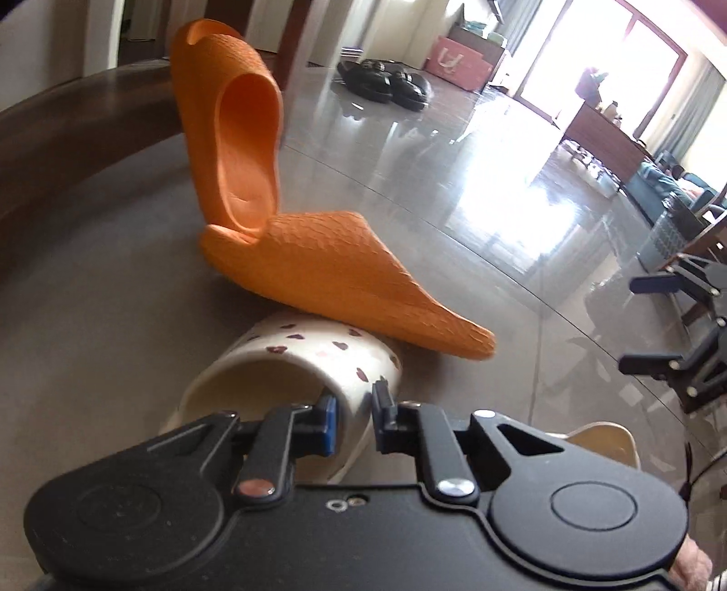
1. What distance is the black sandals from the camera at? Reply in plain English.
Approximately 77.3 centimetres.
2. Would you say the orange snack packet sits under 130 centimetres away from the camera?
I can't tell, because I don't see any orange snack packet.
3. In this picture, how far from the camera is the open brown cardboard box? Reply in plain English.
I'd need a view that shows the open brown cardboard box, and this one doesn't.
